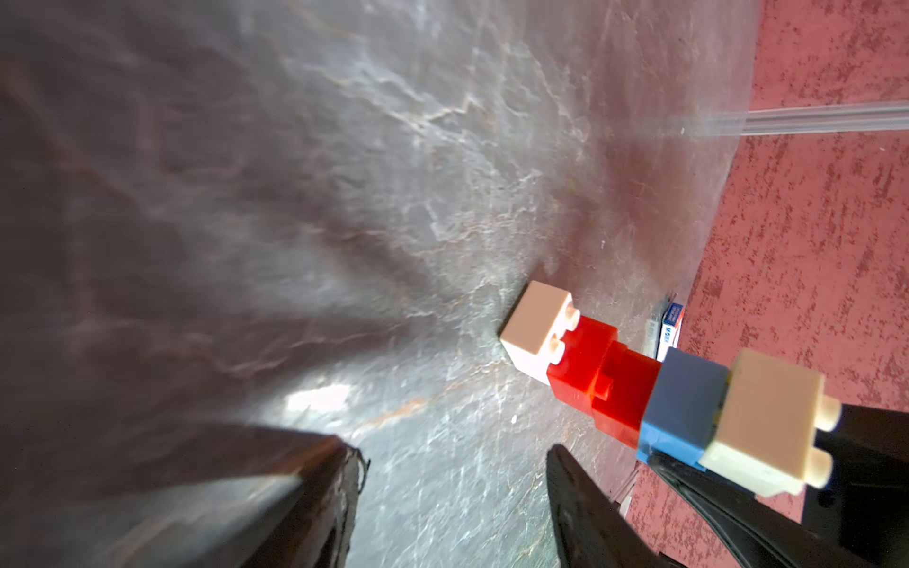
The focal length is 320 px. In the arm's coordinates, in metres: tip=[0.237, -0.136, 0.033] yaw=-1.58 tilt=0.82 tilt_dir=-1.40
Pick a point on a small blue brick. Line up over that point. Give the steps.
Small blue brick: pixel (689, 391)
Where the gripper would land: (402, 422)
Error right in the picture ≈ 0.077 m
Error up in the picture ≈ 0.005 m
Picture right, in the arm's axes = (cos(yaw), sin(yaw)) = (cos(-1.58), sin(-1.58)) = (-0.009, -1.000)
Picture up, in the arm's axes = (-sin(yaw), cos(yaw)) = (1.000, -0.009)
Move = error right × picture right + error up × picture up = 0.077 × (-0.009, -1.000) + 0.005 × (1.000, -0.009) = (0.004, -0.077) m
Target = tip + move = (0.237, -0.136) + (0.004, -0.077) = (0.241, -0.213) m
Length of the move = √(0.004² + (-0.077)²) = 0.077 m
Lined up to begin with (within 0.02 m)? 0.077 ≥ 0.02, so no
